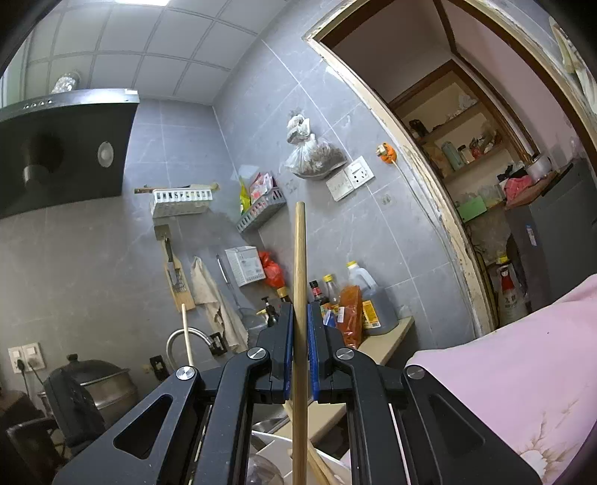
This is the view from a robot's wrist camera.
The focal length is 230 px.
Operator: Report the point-to-point distance between point (x=358, y=82) and point (x=106, y=235).
1) 15.9 inches
2) 25.9 inches
3) 68.8 inches
4) 42.2 inches
Robot: 4)
Operator: How long would a straight line from point (x=167, y=137) to point (x=371, y=347) be?
1) 25.8 inches
2) 50.9 inches
Robot: 2)
Operator: what depth is point (x=412, y=402) at
1) 2.0 inches
2) 4.2 inches
Robot: 1)
Operator: How far does point (x=106, y=235) lie from the point of view of this shot?
1) 11.2 inches
2) 5.1 inches
3) 53.3 inches
4) 24.4 inches
Robot: 4)
Operator: Please compare point (x=139, y=169) and point (x=371, y=347) and say which is nearer to the camera.
1) point (x=371, y=347)
2) point (x=139, y=169)
Robot: 1)
Operator: i need the depth for point (x=485, y=182)
1) 24.0 inches
2) 51.2 inches
3) 109.1 inches
4) 11.3 inches
Robot: 2)
Operator: Could you estimate how far point (x=358, y=82) is from the camera?
1) 53.9 inches
2) 25.6 inches
Robot: 2)
Operator: What's the range from the camera to point (x=167, y=137)?
1) 77.3 inches
2) 37.9 inches
Robot: 2)
